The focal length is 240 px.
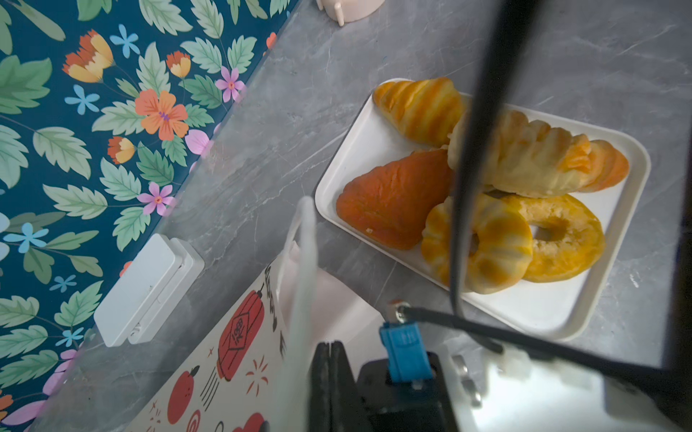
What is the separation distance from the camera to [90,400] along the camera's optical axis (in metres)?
0.37

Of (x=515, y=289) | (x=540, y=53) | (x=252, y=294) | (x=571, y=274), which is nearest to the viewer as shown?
(x=252, y=294)

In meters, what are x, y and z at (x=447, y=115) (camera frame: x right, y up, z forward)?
(0.134, 0.112, 0.280)

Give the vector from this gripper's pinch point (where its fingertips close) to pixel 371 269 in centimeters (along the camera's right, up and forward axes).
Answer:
(4.8, -0.8, 20.4)

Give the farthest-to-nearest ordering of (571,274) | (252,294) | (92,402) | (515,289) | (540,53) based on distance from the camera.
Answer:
(92,402) → (540,53) → (515,289) → (571,274) → (252,294)

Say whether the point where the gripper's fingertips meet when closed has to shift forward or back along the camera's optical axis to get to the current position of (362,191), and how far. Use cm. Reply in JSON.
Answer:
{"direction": "forward", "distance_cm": 18.4}

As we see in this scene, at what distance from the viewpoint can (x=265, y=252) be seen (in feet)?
1.15

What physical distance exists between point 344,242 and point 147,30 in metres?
0.40

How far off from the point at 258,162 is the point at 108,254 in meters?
0.30

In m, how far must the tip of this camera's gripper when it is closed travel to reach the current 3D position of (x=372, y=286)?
0.20

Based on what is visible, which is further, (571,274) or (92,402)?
(92,402)

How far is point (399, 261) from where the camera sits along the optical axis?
28.5 cm

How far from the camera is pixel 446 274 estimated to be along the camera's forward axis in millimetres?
228

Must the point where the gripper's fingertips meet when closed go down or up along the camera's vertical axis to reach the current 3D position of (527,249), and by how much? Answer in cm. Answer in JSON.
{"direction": "up", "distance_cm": 2.7}

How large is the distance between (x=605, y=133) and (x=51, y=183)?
676 mm

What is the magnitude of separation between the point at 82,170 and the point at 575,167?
57.9cm

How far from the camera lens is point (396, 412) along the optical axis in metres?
0.07

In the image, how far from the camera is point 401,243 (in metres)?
0.27

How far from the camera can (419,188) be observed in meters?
0.25

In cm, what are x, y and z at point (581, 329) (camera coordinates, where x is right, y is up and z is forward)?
(22.3, -9.2, 21.5)

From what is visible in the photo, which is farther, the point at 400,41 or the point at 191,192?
the point at 191,192

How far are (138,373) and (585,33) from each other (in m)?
0.74

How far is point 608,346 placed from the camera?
0.22m

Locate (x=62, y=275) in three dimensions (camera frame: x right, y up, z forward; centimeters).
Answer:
(-41.6, -8.1, 37.2)

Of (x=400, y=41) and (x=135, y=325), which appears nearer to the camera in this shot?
(x=135, y=325)

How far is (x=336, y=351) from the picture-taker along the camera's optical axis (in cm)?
8.6

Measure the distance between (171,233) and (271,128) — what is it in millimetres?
242
